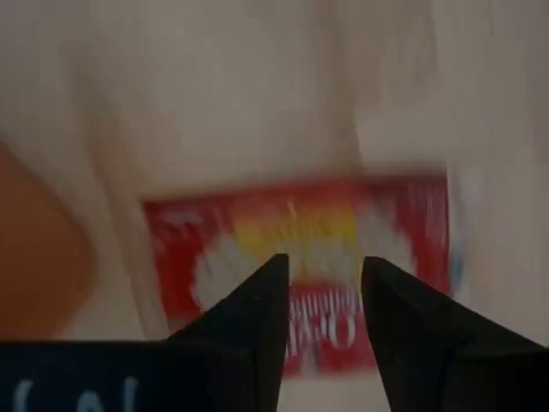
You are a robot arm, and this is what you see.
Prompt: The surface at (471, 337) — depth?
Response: About 2.3 inches.

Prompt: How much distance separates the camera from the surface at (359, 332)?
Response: Its depth is about 8.4 inches.

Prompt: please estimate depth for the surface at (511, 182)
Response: The surface at (511, 182) sits about 8.7 inches away.

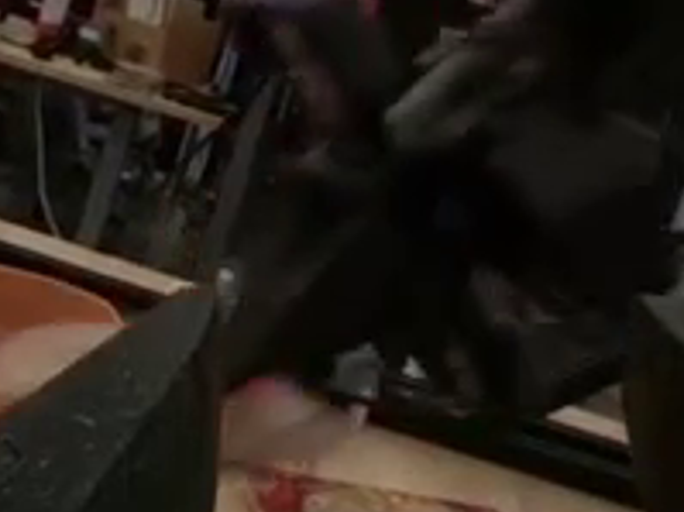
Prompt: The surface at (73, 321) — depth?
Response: About 18.5 inches.

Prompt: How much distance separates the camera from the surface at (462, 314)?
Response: Its depth is about 15.0 inches.

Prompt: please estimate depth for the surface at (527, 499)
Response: The surface at (527, 499) sits about 30.2 inches away.

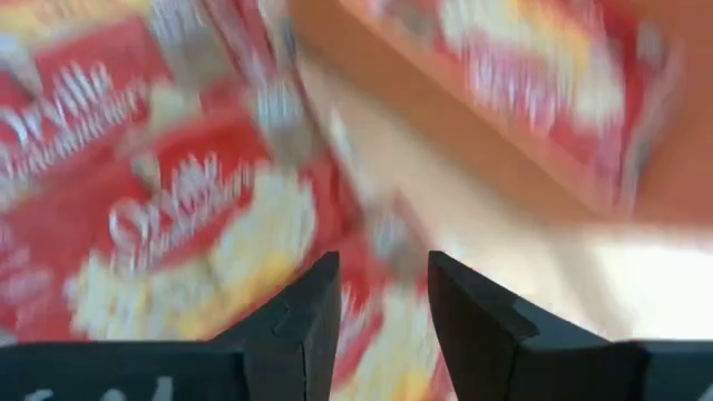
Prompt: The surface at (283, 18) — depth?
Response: About 7.5 inches.

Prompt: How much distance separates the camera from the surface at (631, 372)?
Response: Its depth is about 1.5 inches.

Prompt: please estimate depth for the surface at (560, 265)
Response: The surface at (560, 265) sits about 8.9 inches away.

